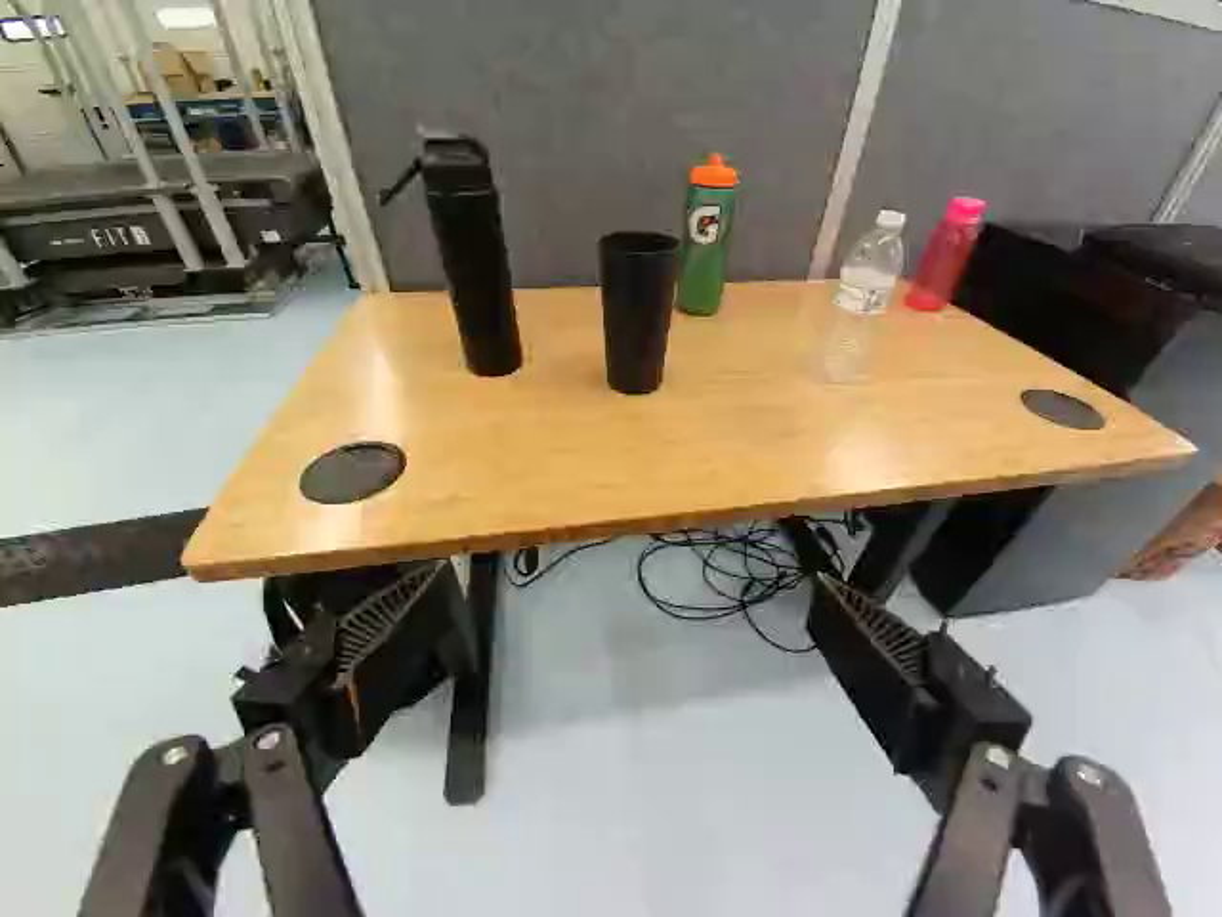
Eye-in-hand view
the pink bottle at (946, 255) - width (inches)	2.9
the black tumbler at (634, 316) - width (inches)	2.9
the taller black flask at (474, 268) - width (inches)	2.7
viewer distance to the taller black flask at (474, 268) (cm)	50.3
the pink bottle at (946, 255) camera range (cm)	74.5
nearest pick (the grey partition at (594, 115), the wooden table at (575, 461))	wooden table
